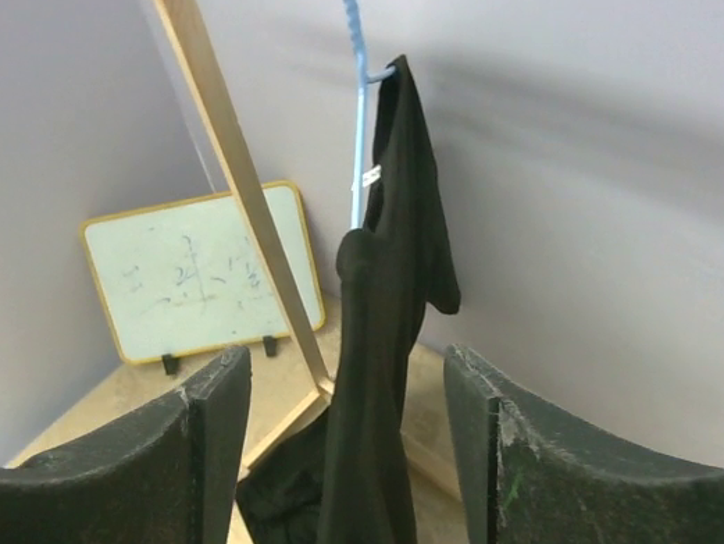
What is the Euclidean distance between pixel (714, 347) and pixel (178, 93)? (Unit: centimetres) -> 68.9
What is the Euclidean distance between pixel (692, 227) and pixel (410, 359)? (Unit: centimetres) -> 40.8
Report the depth value at pixel (211, 355). (Unit: centimetres) -> 78.0
Looking at this photo, what's the depth of pixel (692, 227)? (Unit: centimetres) -> 40.5
